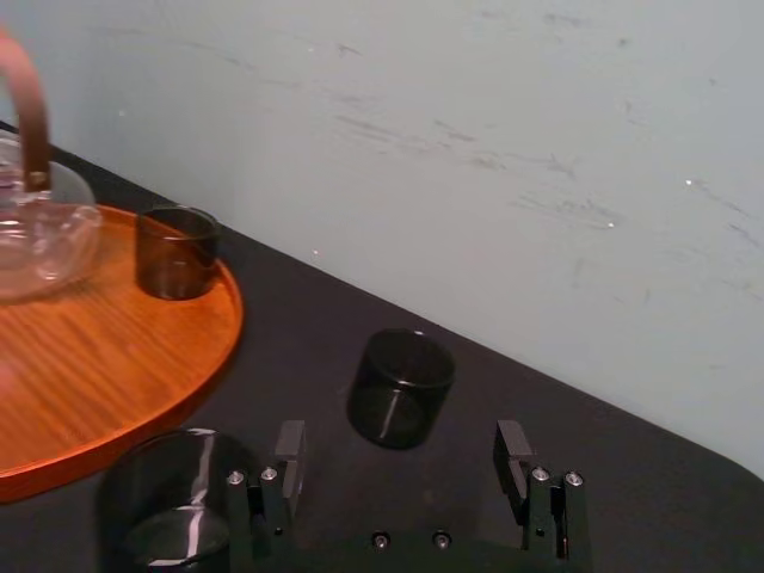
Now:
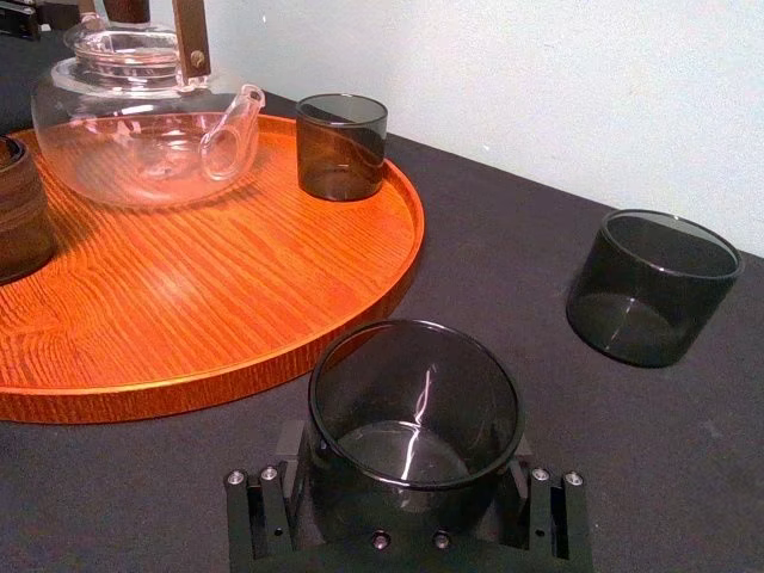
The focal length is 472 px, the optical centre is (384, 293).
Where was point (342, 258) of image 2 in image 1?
[163, 355]
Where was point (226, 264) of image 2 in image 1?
[48, 360]
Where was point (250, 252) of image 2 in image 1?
[74, 348]
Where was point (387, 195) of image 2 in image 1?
[216, 294]
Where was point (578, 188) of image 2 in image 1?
[385, 292]
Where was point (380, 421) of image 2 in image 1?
[170, 509]
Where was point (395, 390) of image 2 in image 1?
[180, 479]
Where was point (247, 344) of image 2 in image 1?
[56, 440]
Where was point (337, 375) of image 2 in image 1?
[126, 470]
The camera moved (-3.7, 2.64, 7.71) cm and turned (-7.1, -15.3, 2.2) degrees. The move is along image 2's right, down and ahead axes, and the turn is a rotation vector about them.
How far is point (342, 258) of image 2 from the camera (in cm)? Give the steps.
Same point in image 1: (163, 355)
Lens distortion: small
Without the rotation = (163, 355) rotated by (7.1, 15.3, -2.2) degrees = (305, 299)
Disparity in y = 299 - 258 = 41 px
Pixels from centre = 299 - 293 = 6 px
Depth = (focal length * move down - pixels from centre * move ahead) / disparity = (472 * 2.64 - 6 * 7.71) / 41 = (1246.08 - 46.26) / 41 = 1199.82 / 41 = 29.3 cm
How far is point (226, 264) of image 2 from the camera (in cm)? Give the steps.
Same point in image 1: (48, 360)
Lens distortion: small
Without the rotation = (48, 360) rotated by (7.1, 15.3, -2.2) degrees = (214, 305)
Disparity in y = 305 - 264 = 41 px
Pixels from centre = 305 - 293 = 12 px
Depth = (focal length * move down - pixels from centre * move ahead) / disparity = (472 * 2.64 - 12 * 7.71) / 41 = (1246.08 - 92.52) / 41 = 1153.56 / 41 = 28.1 cm
